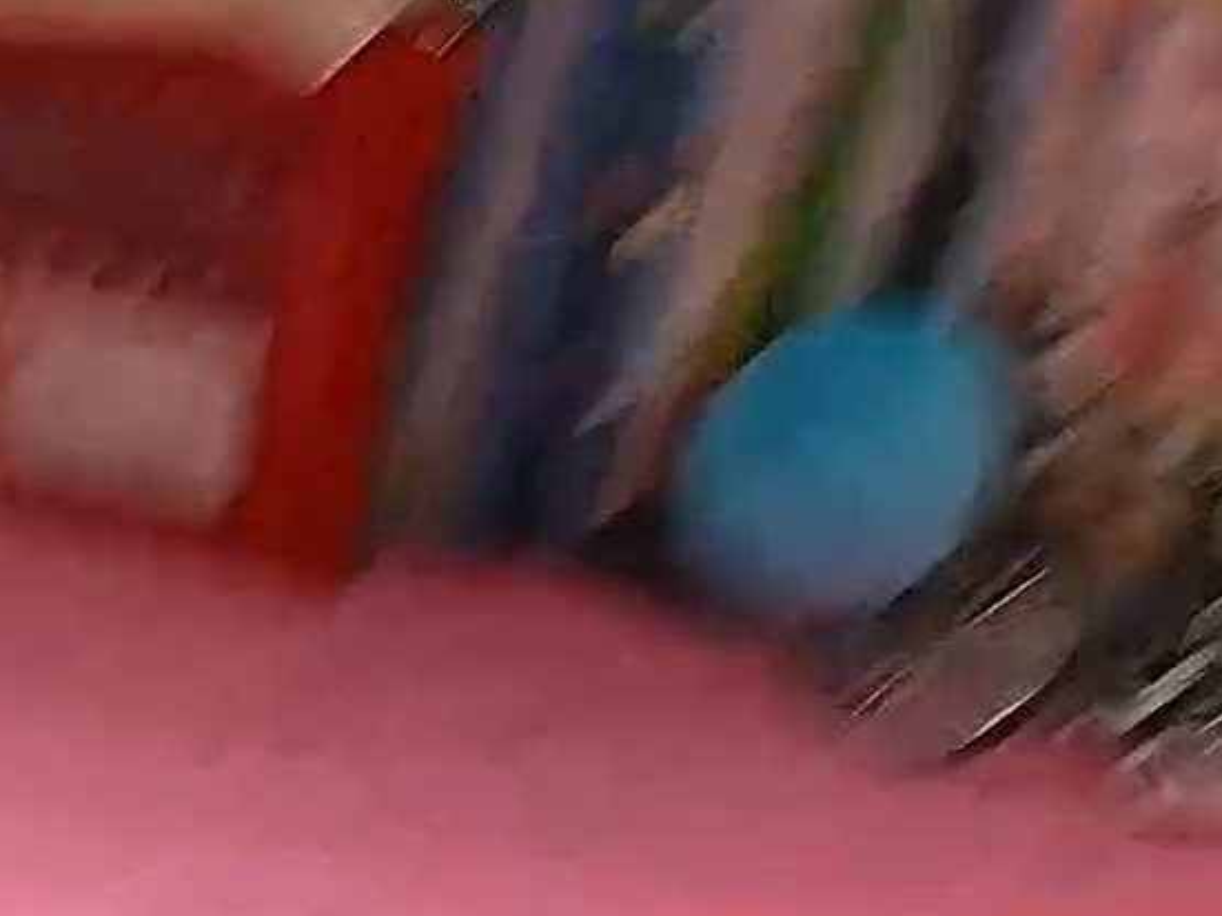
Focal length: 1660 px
Is the blue ball more than 200 mm wide? (Y/N)
Answer:
N.
Which horizontal direction must the blue ball itself travel to be centred in the picture?
Answer:
Left.
